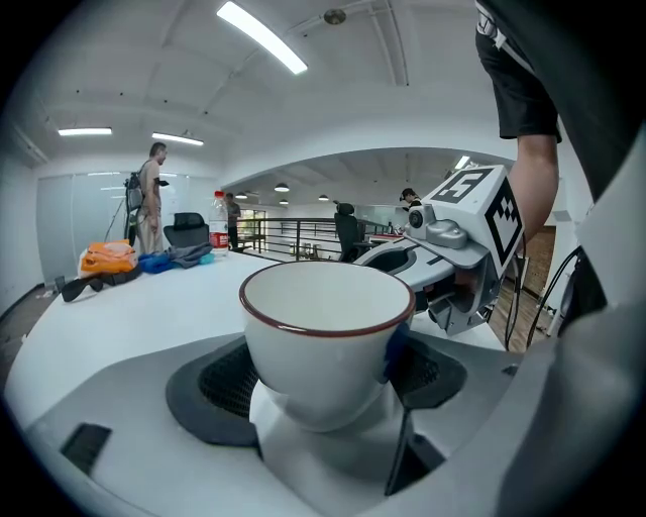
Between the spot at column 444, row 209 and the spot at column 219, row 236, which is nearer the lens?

the spot at column 444, row 209

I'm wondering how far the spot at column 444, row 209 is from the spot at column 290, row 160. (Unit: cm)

342 centimeters

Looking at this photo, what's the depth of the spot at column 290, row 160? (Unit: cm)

278 centimeters

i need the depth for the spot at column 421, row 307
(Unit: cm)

10 centimeters

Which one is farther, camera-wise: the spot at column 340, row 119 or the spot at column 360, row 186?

the spot at column 360, row 186

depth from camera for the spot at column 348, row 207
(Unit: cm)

180 centimeters

